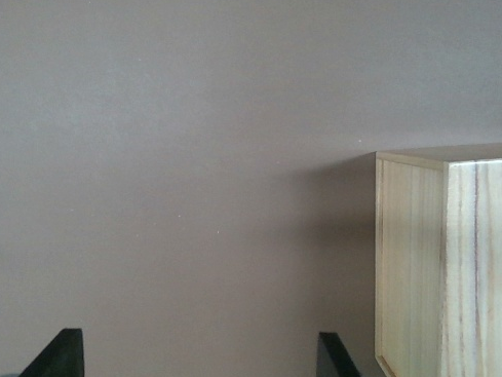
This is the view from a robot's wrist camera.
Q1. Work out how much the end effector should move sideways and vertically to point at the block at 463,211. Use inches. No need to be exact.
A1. 10 inches to the right and 1 inch up.

